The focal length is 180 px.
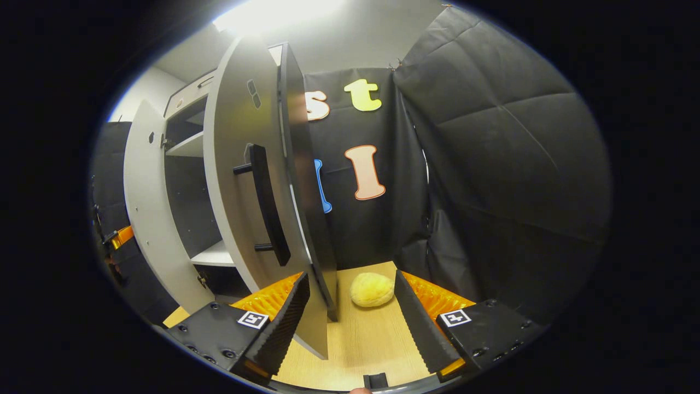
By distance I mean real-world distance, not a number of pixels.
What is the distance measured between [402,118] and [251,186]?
3.107 ft

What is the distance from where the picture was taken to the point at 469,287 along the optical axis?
1.972ft

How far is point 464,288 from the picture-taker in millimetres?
625

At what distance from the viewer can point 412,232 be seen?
3.042 feet

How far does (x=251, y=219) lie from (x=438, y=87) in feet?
2.527

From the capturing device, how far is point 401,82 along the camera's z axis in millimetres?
753

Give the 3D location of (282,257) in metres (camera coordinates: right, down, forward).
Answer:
(-0.073, 0.068, 0.169)

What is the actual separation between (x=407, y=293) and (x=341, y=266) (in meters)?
0.916

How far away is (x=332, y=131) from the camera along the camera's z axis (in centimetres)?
88.8

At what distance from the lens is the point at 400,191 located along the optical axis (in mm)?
936

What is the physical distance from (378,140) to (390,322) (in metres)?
0.946

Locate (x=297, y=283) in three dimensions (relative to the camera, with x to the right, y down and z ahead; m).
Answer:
(-0.042, 0.074, 0.122)

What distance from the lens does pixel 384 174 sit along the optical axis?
92.8cm

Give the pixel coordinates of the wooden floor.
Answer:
[356, 339]

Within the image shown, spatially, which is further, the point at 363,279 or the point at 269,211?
the point at 363,279

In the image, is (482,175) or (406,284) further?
(482,175)

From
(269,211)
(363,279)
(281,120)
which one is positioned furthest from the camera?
(363,279)

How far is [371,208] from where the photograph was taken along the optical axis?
94.3cm
